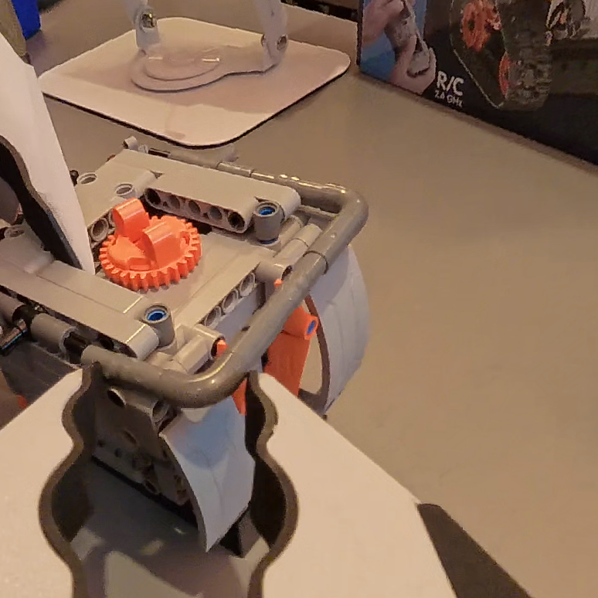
which one is more distant the spot at pixel [313, 430] or the spot at pixel [538, 111] Answer: the spot at pixel [538, 111]
Could you estimate how far the spot at pixel [86, 316] is from the camera in centimetres? A rough figure will do. Answer: approximately 15 cm
What distance is the spot at pixel [340, 530] from the camera at in centimetres? A rough figure will do. Answer: approximately 9 cm
